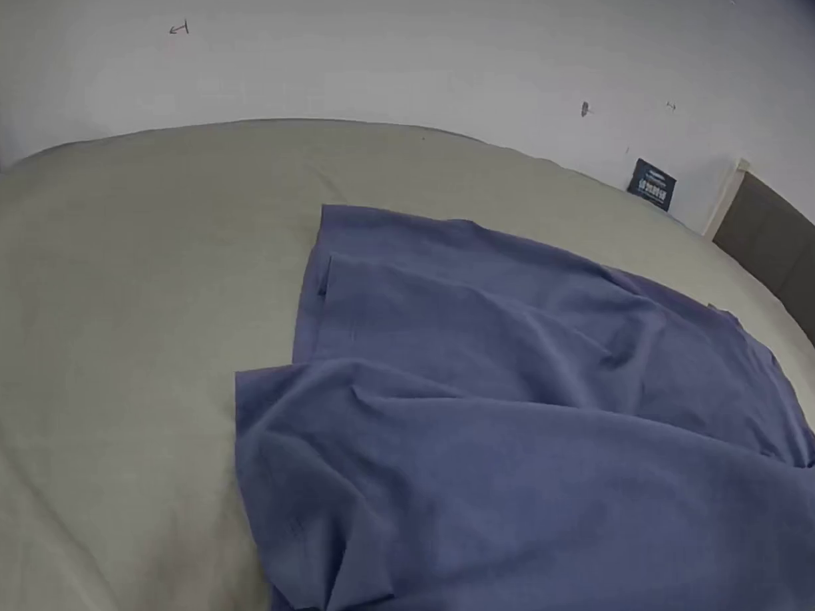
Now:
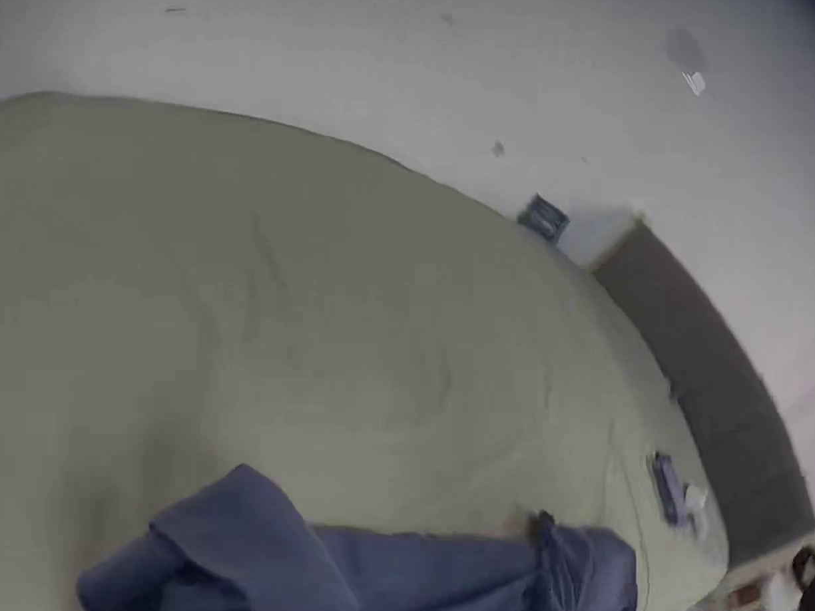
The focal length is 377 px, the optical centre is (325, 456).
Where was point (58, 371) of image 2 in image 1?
[49, 484]
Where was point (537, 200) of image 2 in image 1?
[641, 165]
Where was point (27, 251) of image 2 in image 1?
[28, 290]
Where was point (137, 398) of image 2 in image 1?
[194, 536]
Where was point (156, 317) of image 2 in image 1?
[220, 358]
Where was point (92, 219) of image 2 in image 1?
[118, 232]
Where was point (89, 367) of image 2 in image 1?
[101, 472]
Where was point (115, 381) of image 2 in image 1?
[148, 499]
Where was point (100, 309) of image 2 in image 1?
[121, 357]
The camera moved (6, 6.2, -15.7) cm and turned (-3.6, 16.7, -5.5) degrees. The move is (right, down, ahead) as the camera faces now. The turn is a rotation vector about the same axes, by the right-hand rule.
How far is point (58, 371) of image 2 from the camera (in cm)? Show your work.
In image 1: (49, 484)
Lens distortion: too large to triangulate
Estimated depth ≈ 25.7 cm
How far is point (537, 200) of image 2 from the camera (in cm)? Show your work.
In image 1: (641, 165)
Lens distortion: too large to triangulate
Estimated depth ≈ 92.7 cm
